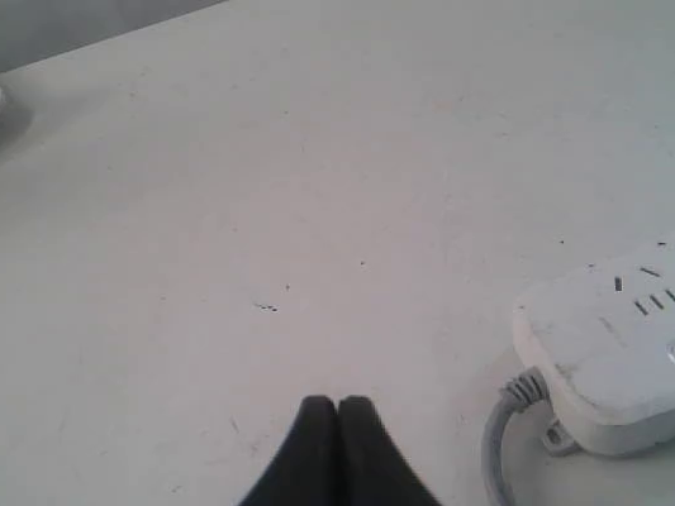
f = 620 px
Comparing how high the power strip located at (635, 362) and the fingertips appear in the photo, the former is higher.
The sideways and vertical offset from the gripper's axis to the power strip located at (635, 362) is 3.8 inches right and 1.0 inches down.
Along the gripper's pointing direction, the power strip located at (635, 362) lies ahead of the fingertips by 3.1 inches.
